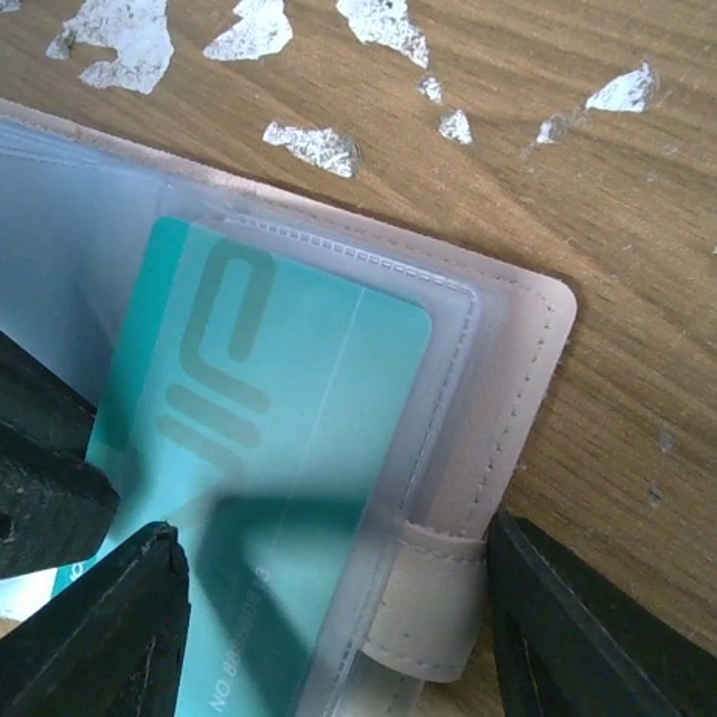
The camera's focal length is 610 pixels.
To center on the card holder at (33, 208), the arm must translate left.
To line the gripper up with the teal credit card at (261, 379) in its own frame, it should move 0.012 m left and 0.025 m up.
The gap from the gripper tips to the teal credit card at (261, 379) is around 0.030 m.
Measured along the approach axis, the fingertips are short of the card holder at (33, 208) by 0.057 m.
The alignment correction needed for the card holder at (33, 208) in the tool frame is 0.065 m left and 0.041 m up.
